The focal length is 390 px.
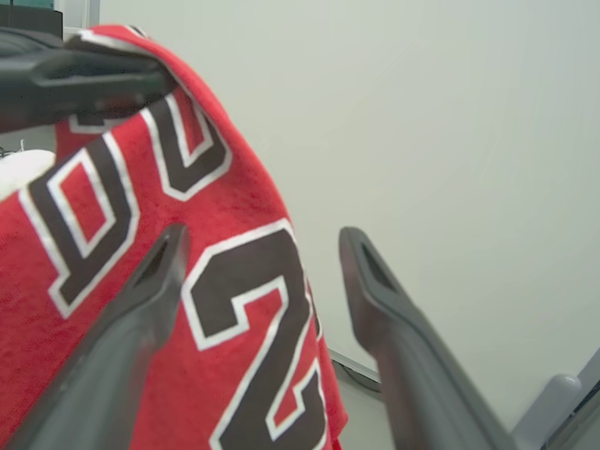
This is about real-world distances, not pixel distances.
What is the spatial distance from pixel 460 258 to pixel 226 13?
52.5 cm

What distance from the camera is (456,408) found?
64mm

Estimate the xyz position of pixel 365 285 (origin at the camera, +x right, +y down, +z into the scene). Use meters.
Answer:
(0.015, 0.014, 0.090)

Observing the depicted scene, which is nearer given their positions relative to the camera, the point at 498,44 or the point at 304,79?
the point at 498,44

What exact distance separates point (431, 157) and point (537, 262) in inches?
8.12

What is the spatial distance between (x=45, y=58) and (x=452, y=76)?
1.732 feet

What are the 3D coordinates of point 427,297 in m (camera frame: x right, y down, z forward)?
(0.201, 0.116, 0.630)

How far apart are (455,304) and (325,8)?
0.487 metres

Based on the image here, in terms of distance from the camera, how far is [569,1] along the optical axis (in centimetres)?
44.0

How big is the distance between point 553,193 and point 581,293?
150 mm

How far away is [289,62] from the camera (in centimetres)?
57.9

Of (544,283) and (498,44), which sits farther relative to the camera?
(544,283)

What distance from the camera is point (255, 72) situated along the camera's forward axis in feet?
1.979

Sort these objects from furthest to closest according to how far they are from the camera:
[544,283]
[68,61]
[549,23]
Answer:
[544,283], [549,23], [68,61]

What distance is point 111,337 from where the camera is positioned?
68 mm

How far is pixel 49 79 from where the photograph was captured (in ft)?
0.247

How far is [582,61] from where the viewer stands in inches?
17.98

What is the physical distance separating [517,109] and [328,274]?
14.82 inches

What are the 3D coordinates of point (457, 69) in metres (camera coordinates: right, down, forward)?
(0.204, -0.203, 0.506)

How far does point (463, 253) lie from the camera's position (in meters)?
0.587

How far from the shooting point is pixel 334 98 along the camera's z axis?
1.884 feet

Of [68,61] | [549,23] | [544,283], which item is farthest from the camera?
[544,283]
